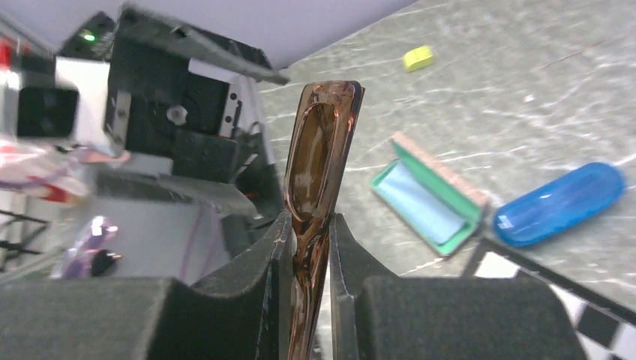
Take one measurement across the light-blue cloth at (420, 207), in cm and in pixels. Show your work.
Actual span ≈ 13.6 cm
Edge pixels: (386, 176), (451, 235)
Apparent span = √((451 - 386)² + (235 - 176)²) = 88 px
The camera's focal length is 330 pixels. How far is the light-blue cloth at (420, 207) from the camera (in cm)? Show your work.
Depth = focal length · actual span / apparent span = 330 · 13.6 / 88 = 51.0 cm
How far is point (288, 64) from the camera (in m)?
0.78
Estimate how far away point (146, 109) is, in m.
0.24
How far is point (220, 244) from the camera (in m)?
0.58
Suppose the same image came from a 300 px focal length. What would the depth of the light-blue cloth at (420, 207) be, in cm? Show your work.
Depth = focal length · actual span / apparent span = 300 · 13.6 / 88 = 46.4 cm
